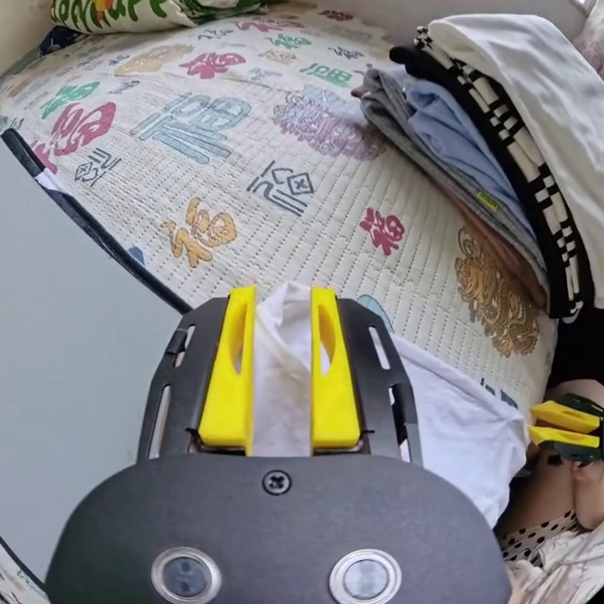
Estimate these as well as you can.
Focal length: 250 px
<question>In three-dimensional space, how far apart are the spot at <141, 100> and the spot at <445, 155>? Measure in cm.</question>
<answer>75.8</answer>
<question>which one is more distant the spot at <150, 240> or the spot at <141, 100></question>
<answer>spot at <141, 100></answer>
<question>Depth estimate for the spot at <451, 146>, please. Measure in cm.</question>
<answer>40.5</answer>
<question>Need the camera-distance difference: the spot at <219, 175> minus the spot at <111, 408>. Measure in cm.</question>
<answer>12.9</answer>
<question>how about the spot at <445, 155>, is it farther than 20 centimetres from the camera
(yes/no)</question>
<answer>Yes</answer>
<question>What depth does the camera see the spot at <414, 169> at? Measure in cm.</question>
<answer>51.0</answer>
